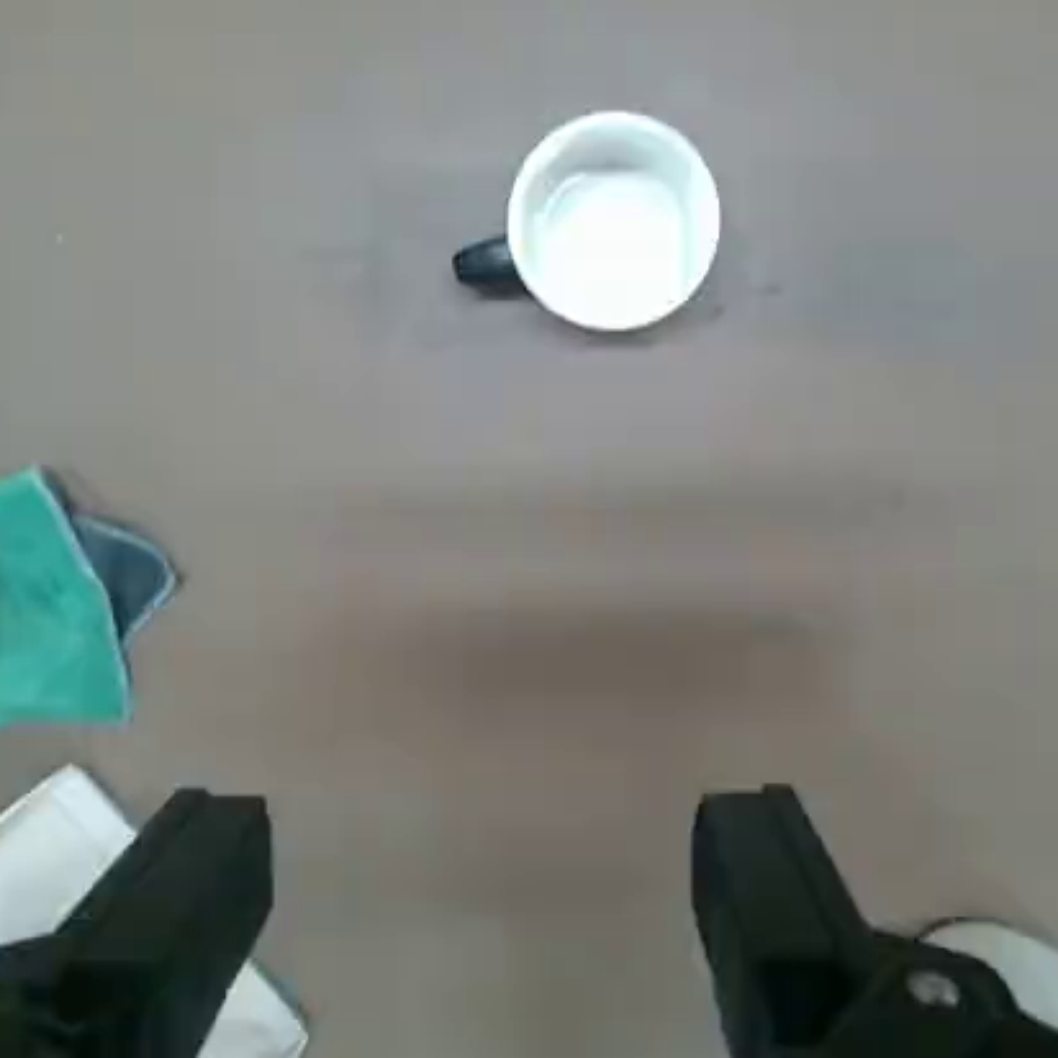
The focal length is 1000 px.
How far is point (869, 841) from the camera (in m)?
0.587
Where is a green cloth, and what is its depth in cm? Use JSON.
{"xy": [21, 645], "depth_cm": 53.2}
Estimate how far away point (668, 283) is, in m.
0.497
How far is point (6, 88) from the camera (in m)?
0.523
